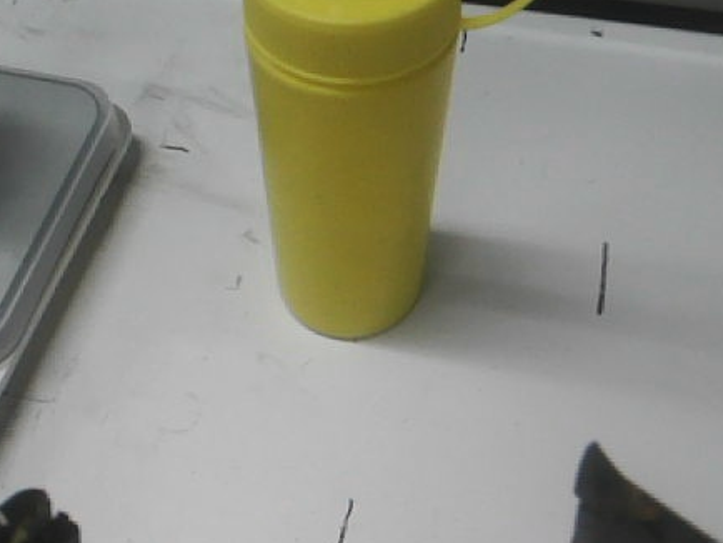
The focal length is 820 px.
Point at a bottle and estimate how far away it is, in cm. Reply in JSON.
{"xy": [350, 17], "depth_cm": 20.7}
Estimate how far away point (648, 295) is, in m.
0.350
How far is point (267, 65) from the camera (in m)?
0.229
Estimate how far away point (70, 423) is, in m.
0.329
